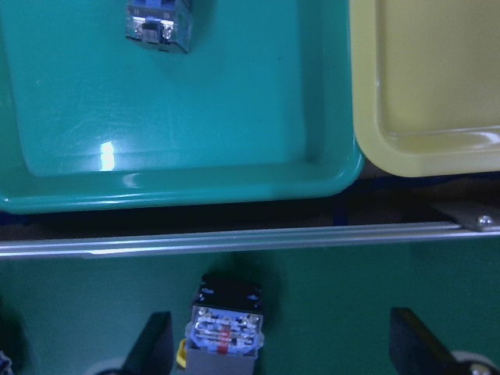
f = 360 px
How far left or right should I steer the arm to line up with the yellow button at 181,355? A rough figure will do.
For the yellow button at 181,355: 5 centimetres to the left.
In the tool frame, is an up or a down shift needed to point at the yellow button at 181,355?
In the gripper's own frame, pointing straight at the yellow button at 181,355 requires the gripper to move down.
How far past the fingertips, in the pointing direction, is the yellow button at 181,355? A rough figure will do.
The yellow button at 181,355 is 3 centimetres ahead.
